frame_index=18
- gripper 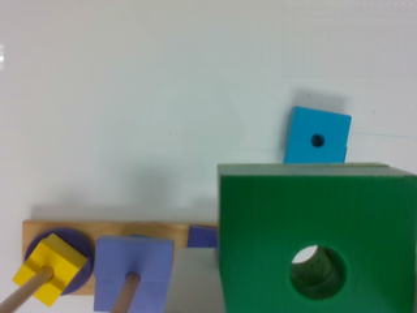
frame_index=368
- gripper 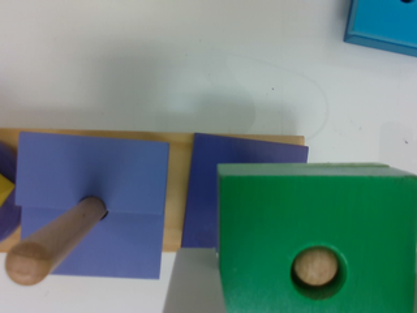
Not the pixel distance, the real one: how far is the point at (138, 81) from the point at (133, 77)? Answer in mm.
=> Around 5 mm, point to point.
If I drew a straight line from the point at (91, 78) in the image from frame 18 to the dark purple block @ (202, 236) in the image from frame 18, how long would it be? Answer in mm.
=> About 233 mm, straight-line.
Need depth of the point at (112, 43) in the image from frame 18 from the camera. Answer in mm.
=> About 489 mm from the camera.
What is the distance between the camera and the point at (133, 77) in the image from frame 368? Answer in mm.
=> The point at (133, 77) in the image from frame 368 sits about 300 mm away.
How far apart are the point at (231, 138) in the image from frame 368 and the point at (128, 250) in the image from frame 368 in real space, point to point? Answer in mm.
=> That's roughly 101 mm.
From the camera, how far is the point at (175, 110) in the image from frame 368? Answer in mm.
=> 303 mm, roughly.
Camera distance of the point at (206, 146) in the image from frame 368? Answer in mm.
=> It's roughly 272 mm from the lens.
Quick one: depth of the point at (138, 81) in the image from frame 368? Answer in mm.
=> The camera is 300 mm from the point at (138, 81) in the image from frame 368.
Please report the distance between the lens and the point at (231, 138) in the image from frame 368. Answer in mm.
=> Somewhere near 272 mm.
